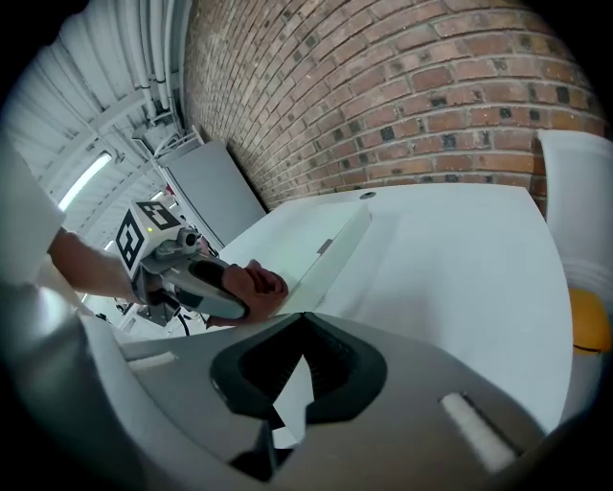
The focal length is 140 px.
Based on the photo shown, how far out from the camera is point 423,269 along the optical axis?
7.12 inches

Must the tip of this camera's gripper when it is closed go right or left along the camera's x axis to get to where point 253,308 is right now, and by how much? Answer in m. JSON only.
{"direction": "left", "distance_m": 0.054}

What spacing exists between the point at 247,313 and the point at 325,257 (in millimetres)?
141

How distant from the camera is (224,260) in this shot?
67.4 centimetres

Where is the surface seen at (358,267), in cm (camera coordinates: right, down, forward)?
(9.7, 4.2, 25.3)

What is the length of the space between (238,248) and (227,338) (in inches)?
27.61

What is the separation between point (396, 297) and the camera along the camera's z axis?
175 mm

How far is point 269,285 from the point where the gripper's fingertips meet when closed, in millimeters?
67

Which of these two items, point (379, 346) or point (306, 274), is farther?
point (306, 274)

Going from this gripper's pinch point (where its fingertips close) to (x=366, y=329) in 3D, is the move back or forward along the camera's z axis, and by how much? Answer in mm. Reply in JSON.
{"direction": "back", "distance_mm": 29}

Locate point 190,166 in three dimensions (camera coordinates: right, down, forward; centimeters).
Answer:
(-90.9, -61.2, 88.3)

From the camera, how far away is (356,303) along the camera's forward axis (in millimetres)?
200

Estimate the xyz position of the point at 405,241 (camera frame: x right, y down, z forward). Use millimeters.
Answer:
(189, -5, 242)

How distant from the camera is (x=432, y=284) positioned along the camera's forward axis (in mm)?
158

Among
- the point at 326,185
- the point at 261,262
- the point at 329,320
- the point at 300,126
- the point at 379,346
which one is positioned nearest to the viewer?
the point at 379,346

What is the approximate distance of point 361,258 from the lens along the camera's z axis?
0.875 ft

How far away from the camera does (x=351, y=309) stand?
0.197 metres

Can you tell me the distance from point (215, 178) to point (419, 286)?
137.3 cm

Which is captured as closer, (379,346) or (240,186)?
(379,346)

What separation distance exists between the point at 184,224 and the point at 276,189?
963 mm

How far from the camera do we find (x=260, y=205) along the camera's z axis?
1285 mm

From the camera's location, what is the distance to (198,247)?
0.197m

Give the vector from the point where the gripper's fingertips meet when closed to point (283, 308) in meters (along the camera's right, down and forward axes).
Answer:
(-0.024, 0.035, 0.080)

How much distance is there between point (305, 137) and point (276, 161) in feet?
1.028

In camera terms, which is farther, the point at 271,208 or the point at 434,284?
the point at 271,208

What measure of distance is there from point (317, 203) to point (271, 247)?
385 millimetres

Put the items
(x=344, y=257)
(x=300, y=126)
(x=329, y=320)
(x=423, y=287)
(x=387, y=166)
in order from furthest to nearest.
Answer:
(x=300, y=126), (x=387, y=166), (x=344, y=257), (x=423, y=287), (x=329, y=320)
